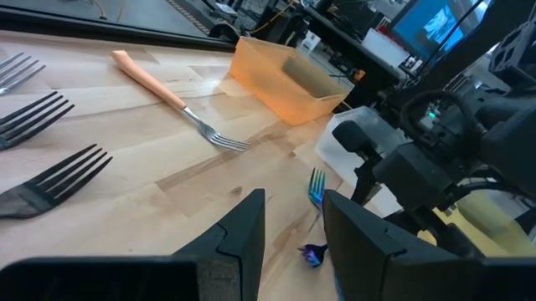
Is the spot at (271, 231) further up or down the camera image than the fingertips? Down.
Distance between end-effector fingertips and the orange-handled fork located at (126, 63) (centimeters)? ~31.1 cm.
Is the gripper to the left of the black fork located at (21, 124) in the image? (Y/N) N.
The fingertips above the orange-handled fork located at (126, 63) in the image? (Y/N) N.
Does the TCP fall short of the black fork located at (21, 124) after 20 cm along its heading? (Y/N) N.
